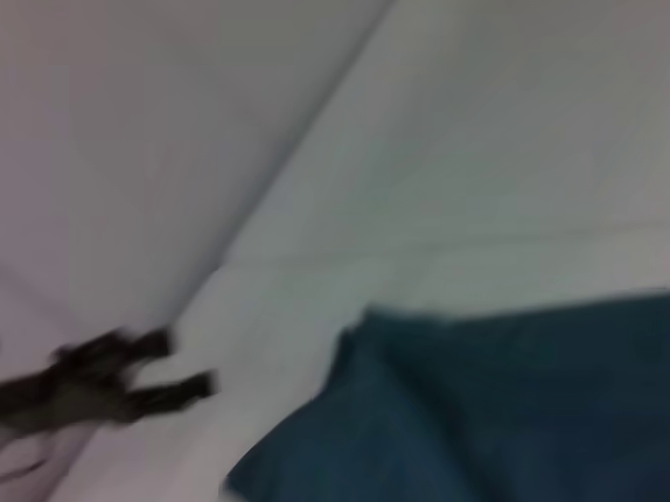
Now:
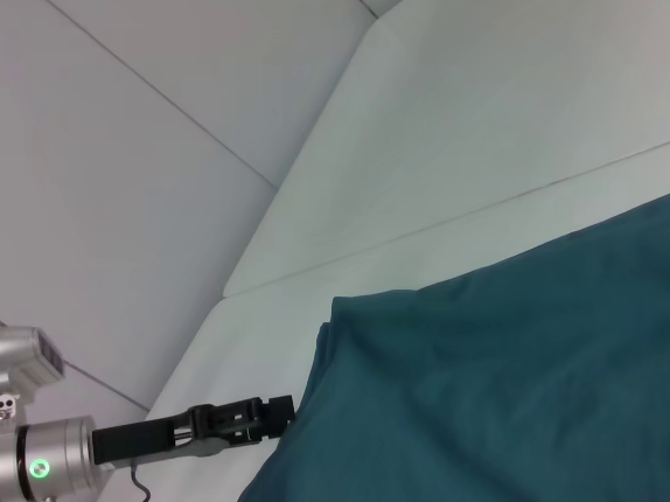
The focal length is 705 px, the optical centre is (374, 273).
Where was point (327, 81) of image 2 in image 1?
[344, 47]
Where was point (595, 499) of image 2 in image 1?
out of view
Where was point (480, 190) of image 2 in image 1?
[517, 222]
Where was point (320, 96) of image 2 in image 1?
[335, 63]
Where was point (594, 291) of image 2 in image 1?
[654, 384]
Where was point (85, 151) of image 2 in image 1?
[76, 96]
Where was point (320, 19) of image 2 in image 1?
out of view
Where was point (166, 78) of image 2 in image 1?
[173, 25]
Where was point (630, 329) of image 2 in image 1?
out of view
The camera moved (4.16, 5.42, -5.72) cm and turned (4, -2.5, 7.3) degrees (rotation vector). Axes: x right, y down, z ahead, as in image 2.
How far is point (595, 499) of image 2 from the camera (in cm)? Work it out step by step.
Match in image 1: out of view, so can't triangulate
Estimated depth ~ 33.7 cm
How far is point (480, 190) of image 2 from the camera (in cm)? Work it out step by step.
Match in image 1: (517, 222)
Lens distortion: small
Corrected for the turn = (517, 222) rotated by (-4, 2.5, -7.3) degrees = (544, 251)
Disparity in x = 544 - 480 = 64 px
Pixels from centre = 544 - 374 = 170 px
Depth = (focal length * move right - pixels from centre * move ahead) / disparity = (705 * 4.16 - 170 * (-5.72)) / 64 = (2932.8 - (-972.4)) / 64 = 3905.2 / 64 = 61.0 cm
